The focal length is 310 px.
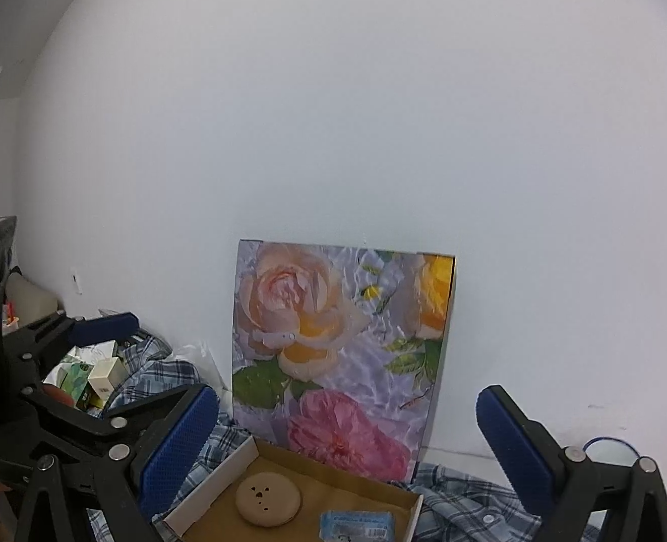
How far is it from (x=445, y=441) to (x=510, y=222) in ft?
1.058

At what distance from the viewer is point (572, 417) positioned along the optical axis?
0.984ft

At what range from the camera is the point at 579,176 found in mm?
255

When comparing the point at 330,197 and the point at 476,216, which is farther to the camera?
the point at 330,197

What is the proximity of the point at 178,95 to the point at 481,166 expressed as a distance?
0.519 meters

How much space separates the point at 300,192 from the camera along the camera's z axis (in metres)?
0.398

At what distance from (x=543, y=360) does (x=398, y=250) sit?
0.235 m

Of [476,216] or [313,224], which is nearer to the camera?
[476,216]

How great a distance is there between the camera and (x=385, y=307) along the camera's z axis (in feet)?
1.117

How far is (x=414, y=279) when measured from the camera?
12.89 inches

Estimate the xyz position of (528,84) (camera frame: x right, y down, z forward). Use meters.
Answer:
(0.217, -0.219, 0.254)

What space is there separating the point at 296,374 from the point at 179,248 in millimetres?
320

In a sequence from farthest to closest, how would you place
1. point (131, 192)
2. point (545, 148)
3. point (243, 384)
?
1. point (131, 192)
2. point (243, 384)
3. point (545, 148)

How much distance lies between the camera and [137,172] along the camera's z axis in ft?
1.774

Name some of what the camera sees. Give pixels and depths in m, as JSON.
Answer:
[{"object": "cardboard box", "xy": [411, 524], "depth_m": 0.238}, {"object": "blue packet", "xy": [358, 529], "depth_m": 0.243}]

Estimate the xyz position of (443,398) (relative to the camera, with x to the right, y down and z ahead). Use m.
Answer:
(0.149, 0.172, 0.377)

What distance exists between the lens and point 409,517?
26.9 cm

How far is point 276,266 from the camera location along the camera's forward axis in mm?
409
